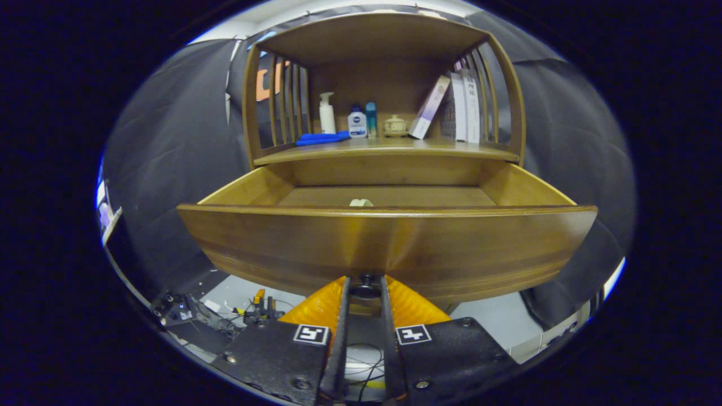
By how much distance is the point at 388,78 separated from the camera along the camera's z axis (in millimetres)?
474

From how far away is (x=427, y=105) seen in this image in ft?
1.283

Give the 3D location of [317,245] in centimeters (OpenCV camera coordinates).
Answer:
(-3.7, 3.5, 13.1)

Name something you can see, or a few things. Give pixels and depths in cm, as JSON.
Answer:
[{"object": "tall white pump bottle", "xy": [326, 114], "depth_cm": 50.1}, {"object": "leaning white-and-purple box", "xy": [428, 107], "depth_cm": 39.2}, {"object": "slim teal bottle", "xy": [370, 119], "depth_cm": 53.7}, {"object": "small dark round knob", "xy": [365, 280], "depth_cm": 12.9}, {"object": "wide brown wooden drawer", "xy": [389, 242], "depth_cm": 12.1}, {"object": "folded blue cloth", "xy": [321, 138], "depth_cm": 47.9}]

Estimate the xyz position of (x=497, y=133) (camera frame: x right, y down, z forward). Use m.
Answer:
(0.309, -0.192, 0.307)

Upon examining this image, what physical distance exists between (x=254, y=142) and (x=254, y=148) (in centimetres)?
1.4

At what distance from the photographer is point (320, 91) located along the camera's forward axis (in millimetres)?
520

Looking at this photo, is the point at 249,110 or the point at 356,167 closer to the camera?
the point at 249,110

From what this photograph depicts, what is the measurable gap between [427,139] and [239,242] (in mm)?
498

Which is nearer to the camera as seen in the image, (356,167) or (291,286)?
(291,286)

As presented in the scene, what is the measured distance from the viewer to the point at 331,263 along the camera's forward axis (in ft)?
0.453

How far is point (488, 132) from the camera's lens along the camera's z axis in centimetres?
35.2

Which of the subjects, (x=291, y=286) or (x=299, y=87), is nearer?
(x=291, y=286)

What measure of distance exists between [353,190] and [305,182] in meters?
0.140

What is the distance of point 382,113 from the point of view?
551 millimetres

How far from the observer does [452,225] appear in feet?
0.357

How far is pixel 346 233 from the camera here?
0.399ft

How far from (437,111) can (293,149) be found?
48.1 cm
